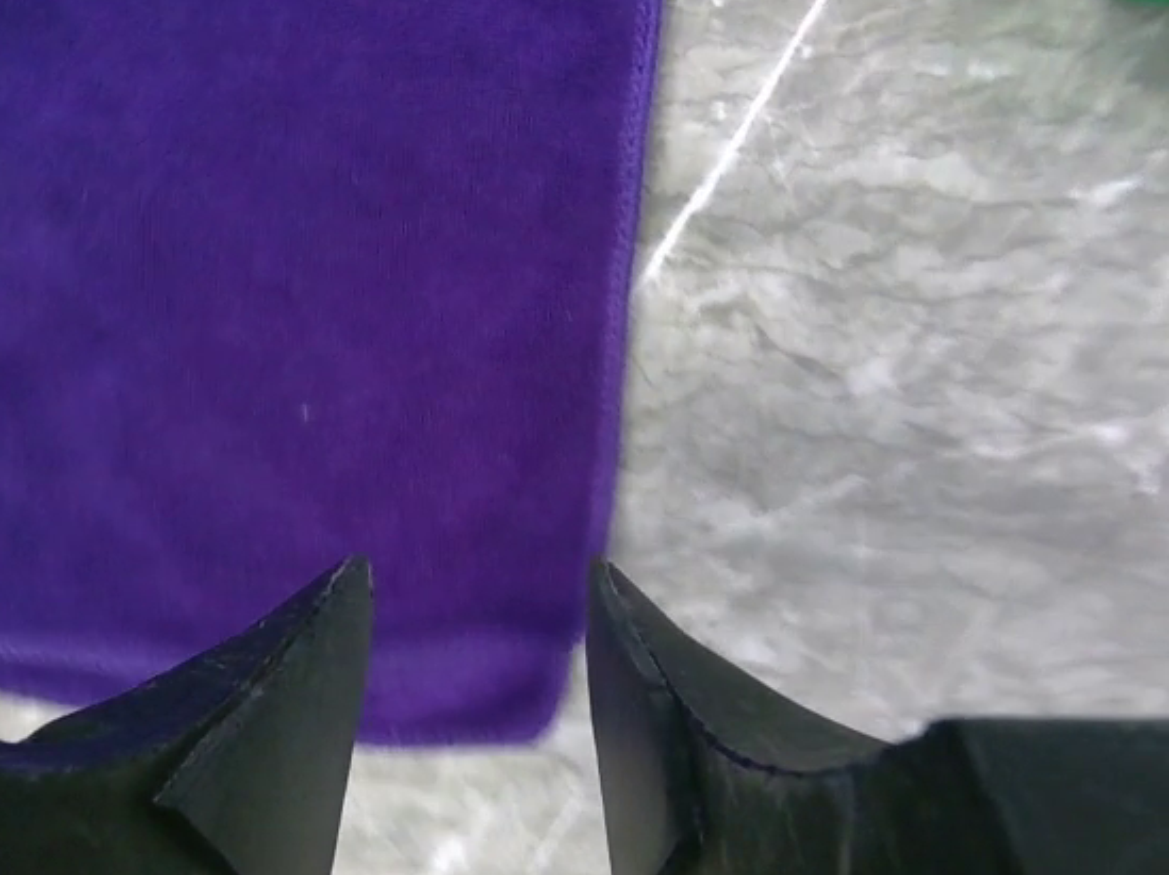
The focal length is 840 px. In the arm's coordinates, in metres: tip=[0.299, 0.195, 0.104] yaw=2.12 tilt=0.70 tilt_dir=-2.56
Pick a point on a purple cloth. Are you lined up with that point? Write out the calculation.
Purple cloth: pixel (220, 279)
Going straight down, the gripper lands at: (497, 490)
Error right in the picture ≈ -0.074 m
Error up in the picture ≈ 0.058 m
Picture right, in the arm's axes = (cos(yaw), sin(yaw)) = (cos(2.12), sin(2.12)) = (-0.522, 0.853)
Picture up, in the arm's axes = (-sin(yaw), cos(yaw)) = (-0.853, -0.522)
Move = error right · picture right + error up · picture up = -0.074 · (-0.522, 0.853) + 0.058 · (-0.853, -0.522) = (-0.011, -0.093) m
Target = tip + move = (0.299, 0.195) + (-0.011, -0.093) = (0.288, 0.102) m
Distance to move = √((-0.011)² + (-0.093)²) = 0.094 m
Lined up (within 0.02 m)? 0.094 ≥ 0.02, so no
